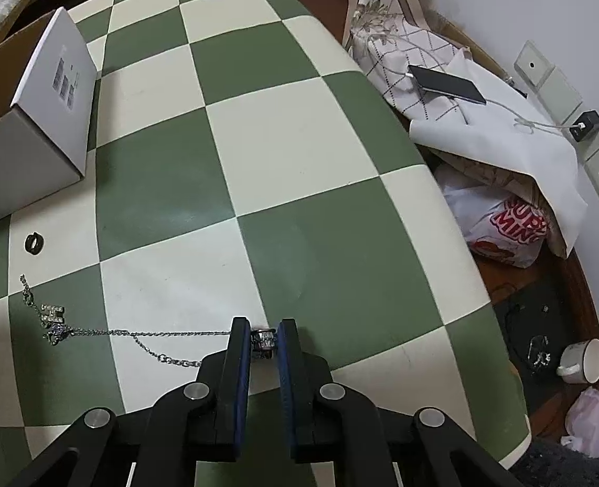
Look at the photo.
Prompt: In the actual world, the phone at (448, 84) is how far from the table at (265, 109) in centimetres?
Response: The distance of the phone at (448, 84) from the table at (265, 109) is about 50.6cm.

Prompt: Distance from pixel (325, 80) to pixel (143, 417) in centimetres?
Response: Taking depth into account, pixel (143, 417) and pixel (325, 80) are 20.0cm apart.

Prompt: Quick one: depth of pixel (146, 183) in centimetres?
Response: Pixel (146, 183) is at a depth of 16.0cm.

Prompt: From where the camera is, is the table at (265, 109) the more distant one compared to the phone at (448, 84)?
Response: No

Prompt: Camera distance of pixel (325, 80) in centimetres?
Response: The depth at pixel (325, 80) is 18.8cm.

